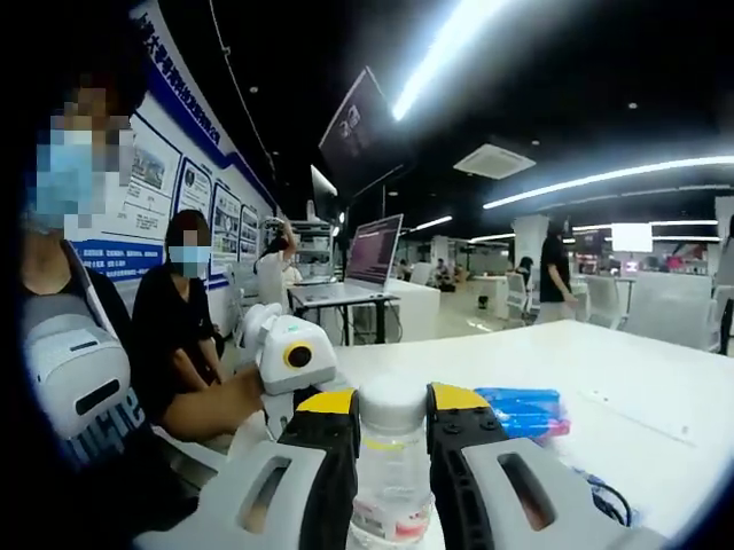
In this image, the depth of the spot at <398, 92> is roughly 6ft.
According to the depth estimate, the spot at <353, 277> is 3ft from the camera.
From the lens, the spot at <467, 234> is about 17ft away.
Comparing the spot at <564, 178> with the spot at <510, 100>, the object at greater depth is the spot at <564, 178>.
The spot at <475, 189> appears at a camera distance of 14ft.
